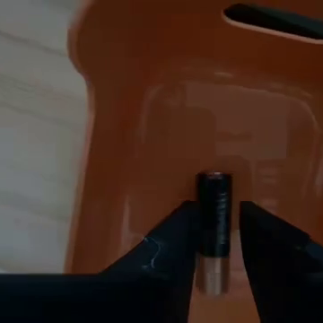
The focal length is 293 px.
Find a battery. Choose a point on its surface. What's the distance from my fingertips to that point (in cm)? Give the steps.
Where the fingertips would meet: at (216, 213), depth: about 10.9 cm
Battery: at (213, 215), depth: about 10.8 cm
Ahead = object depth - fingertip depth = 10.8 - 10.9 = -0.1 cm
Right of the fingertips: about -0.1 cm
Down from the fingertips: about 0.1 cm
Straight-line distance = sqrt(ahead^2 + right^2 + down^2) = sqrt((-0.1)^2 + (-0.1)^2 + 0.1^2) = 0.2 cm
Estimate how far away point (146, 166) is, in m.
0.124
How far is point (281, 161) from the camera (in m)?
0.124
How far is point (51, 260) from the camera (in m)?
0.130
